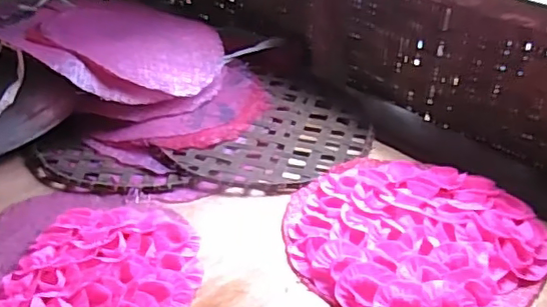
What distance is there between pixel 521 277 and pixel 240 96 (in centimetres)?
55.9

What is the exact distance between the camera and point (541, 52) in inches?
36.24

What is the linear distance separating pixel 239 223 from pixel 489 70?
492mm

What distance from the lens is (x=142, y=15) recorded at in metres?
1.135

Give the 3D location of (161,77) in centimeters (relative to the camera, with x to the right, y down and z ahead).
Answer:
(-18.9, -12.8, 97.9)

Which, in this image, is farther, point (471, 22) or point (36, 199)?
point (471, 22)

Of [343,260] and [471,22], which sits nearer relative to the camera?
[343,260]

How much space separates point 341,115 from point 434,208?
0.285m

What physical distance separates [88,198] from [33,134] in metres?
0.175

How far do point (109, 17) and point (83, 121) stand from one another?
227mm

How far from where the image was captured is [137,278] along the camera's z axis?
2.266 feet

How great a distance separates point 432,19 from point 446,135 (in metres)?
0.210

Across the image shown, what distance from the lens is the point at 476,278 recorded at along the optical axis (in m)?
0.717

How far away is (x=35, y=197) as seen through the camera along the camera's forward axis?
850 mm

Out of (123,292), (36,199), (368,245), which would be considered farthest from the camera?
(36,199)

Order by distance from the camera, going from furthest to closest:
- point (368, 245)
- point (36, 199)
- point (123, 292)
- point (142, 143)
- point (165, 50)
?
point (165, 50)
point (142, 143)
point (36, 199)
point (368, 245)
point (123, 292)

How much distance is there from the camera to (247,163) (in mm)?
915

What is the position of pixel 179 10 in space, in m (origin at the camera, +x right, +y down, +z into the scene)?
(-0.250, -0.379, 1.553)

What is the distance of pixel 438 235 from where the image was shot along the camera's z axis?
774mm

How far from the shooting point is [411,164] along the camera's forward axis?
90.8 cm

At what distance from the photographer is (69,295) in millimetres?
668

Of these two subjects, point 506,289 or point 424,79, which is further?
point 424,79

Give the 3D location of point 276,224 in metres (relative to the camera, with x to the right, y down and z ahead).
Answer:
(0.003, 0.099, 0.812)
